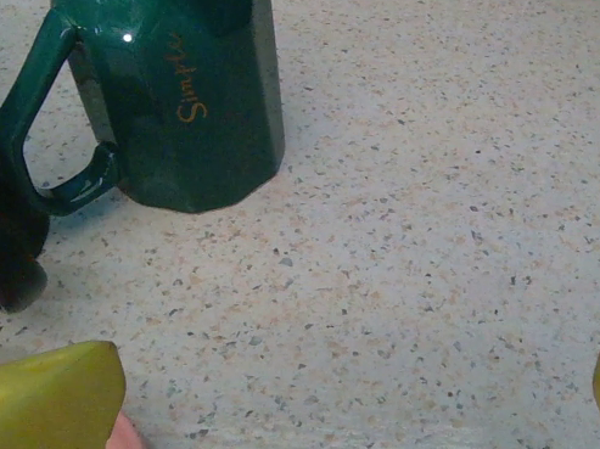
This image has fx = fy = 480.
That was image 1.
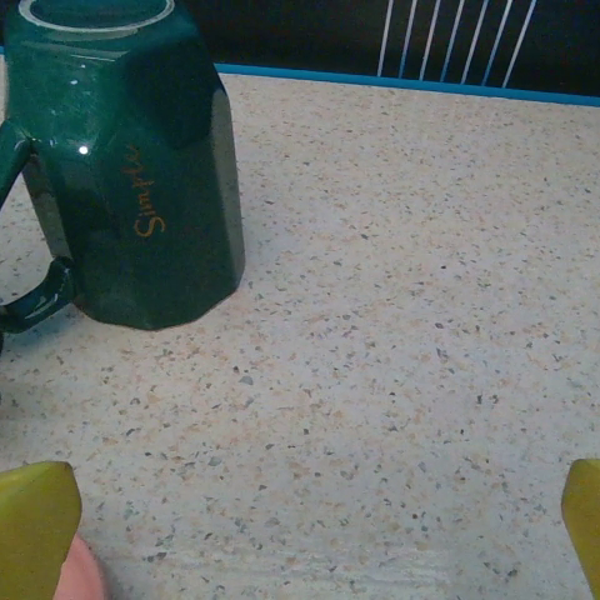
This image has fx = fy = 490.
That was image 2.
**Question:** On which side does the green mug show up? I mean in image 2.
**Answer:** left

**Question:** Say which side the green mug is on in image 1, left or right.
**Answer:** left

